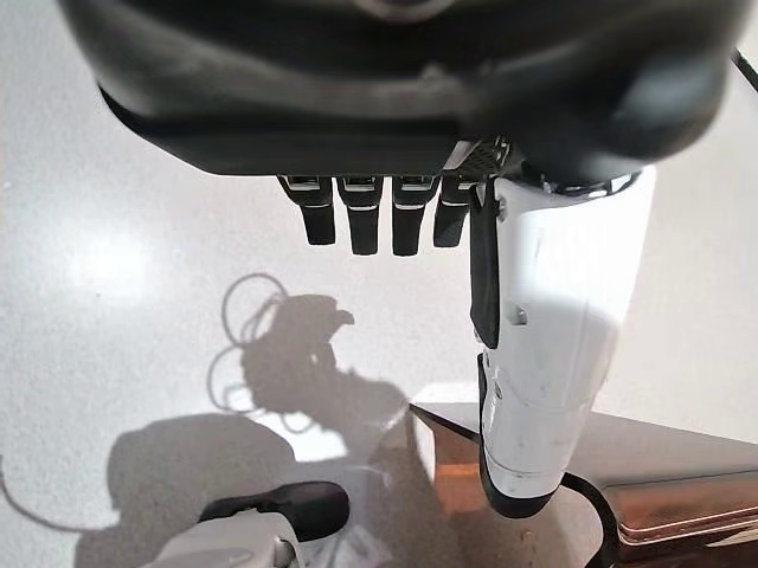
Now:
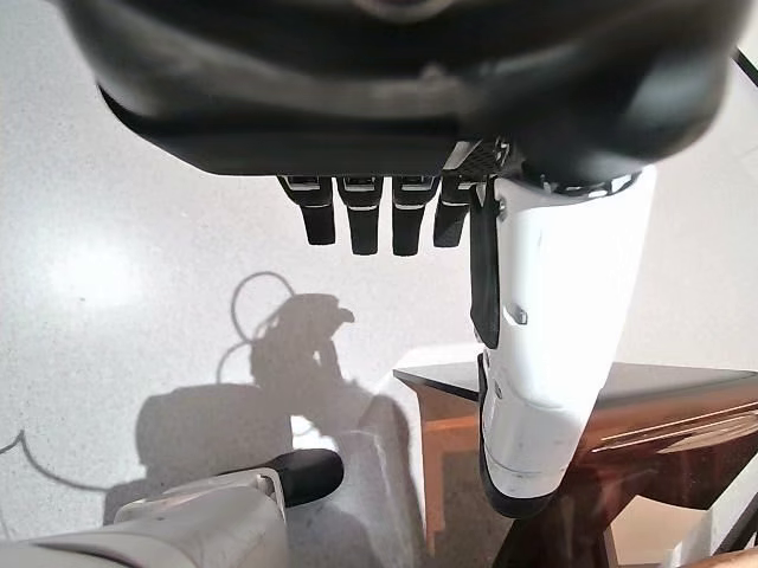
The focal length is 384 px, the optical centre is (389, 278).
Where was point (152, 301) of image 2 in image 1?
[169, 304]
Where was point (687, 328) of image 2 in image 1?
[723, 390]
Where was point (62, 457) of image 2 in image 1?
[54, 462]
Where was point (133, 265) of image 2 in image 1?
[154, 265]
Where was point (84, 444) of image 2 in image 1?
[80, 450]
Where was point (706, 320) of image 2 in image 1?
[744, 383]
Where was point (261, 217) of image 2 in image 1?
[290, 228]
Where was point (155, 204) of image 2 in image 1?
[185, 204]
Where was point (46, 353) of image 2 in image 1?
[54, 348]
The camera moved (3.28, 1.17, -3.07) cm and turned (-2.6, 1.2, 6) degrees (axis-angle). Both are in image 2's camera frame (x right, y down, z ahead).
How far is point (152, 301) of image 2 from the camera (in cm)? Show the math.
Same point in image 1: (169, 304)
Lens distortion: small
With the camera's turn undone = (169, 304) rotated by (2.6, -1.2, -6) degrees = (162, 310)
Shift in x = 162 - 152 = 10 px
Pixels from centre = 162 - 389 = -227 px
Depth = (focal length · move right - pixels from centre · move ahead) / shift = (384 · 3.28 - (-227) · (-3.07)) / 10 = (1259.52 - 696.89) / 10 = 562.63 / 10 = 56.3 cm
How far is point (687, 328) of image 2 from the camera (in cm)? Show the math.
Same point in image 1: (723, 390)
Lens distortion: small
With the camera's turn undone = (723, 390) rotated by (2.6, -1.2, -6) degrees = (715, 336)
Shift in x = 715 - 687 = 28 px
Pixels from centre = 715 - 389 = 326 px
Depth = (focal length · move right - pixels from centre · move ahead) / shift = (384 · 3.28 - 326 · (-3.07)) / 28 = (1259.52 - (-1000.82)) / 28 = 2260.34 / 28 = 80.7 cm
